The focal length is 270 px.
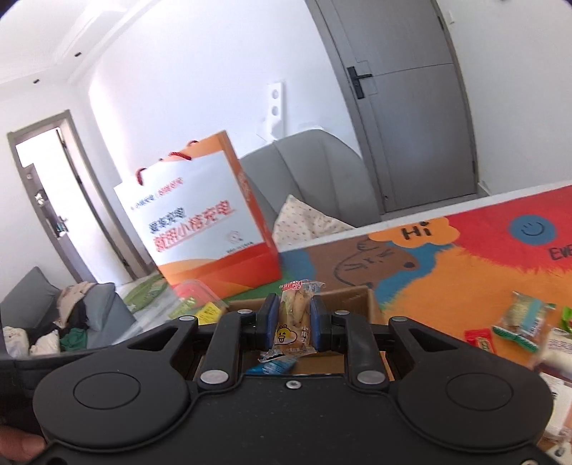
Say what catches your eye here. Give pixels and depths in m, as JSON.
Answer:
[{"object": "cardboard box", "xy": [352, 298], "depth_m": 0.235}]

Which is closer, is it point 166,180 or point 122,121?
point 166,180

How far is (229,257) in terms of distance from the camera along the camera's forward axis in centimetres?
44.2

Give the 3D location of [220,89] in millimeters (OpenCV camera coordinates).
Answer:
(-539, -1070, 1699)

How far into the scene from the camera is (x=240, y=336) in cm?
7.9

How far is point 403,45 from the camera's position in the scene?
132.9 cm

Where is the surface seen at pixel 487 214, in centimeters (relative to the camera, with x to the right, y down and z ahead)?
(35.6, -4.0, 39.6)

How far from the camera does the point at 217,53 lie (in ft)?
5.09

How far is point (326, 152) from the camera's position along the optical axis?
90.7cm

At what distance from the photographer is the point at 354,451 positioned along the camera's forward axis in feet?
0.12

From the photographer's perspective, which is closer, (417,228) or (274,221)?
(417,228)

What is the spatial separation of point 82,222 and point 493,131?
375.1 cm

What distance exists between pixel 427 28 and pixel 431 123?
71.0cm

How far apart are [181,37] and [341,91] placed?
4.295 feet

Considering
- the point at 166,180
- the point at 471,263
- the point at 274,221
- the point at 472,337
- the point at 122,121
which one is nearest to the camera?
the point at 472,337

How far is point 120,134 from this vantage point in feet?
6.50

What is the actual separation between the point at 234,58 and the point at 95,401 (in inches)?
80.18

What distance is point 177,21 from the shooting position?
1420 mm
